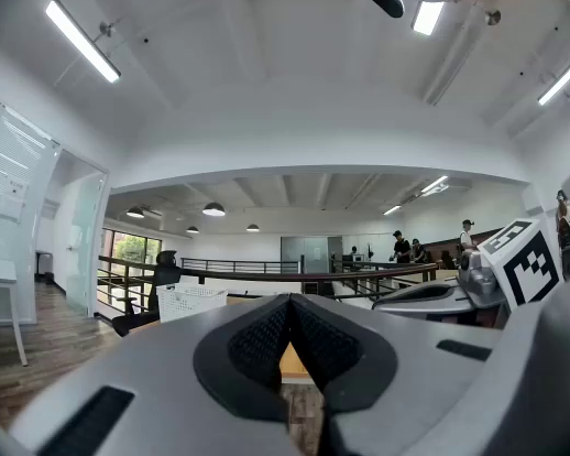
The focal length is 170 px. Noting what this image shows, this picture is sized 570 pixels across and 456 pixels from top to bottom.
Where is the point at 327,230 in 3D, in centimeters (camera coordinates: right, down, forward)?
(188.2, 13.5, 723.2)

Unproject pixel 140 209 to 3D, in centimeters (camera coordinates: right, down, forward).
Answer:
(-438.4, -46.7, 407.2)

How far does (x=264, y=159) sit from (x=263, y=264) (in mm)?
6253

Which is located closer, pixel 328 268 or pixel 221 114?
pixel 221 114

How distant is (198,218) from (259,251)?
3595 millimetres

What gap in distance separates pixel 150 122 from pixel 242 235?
594.8 centimetres

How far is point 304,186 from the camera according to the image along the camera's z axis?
228.16 inches

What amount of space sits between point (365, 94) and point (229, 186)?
194.04 inches

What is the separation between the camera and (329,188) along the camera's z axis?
5612 mm

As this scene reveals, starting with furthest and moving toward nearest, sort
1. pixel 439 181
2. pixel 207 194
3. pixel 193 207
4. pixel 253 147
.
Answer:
1. pixel 193 207
2. pixel 207 194
3. pixel 439 181
4. pixel 253 147

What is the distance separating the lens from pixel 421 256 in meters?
4.565

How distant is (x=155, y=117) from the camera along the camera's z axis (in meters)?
2.235

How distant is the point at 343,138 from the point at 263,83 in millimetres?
1615

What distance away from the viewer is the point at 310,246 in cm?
745.1

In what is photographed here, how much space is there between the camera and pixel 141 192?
4779 mm

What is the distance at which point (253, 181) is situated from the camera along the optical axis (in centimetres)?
548.1

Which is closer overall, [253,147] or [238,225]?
[253,147]

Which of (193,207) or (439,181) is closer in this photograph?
(439,181)

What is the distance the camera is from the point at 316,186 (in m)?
5.712

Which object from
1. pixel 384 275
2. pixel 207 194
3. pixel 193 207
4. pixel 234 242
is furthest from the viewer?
pixel 234 242

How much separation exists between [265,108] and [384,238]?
7133mm

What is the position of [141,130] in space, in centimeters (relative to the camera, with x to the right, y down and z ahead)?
(-274.7, -178.6, 223.6)

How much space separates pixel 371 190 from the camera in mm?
5218
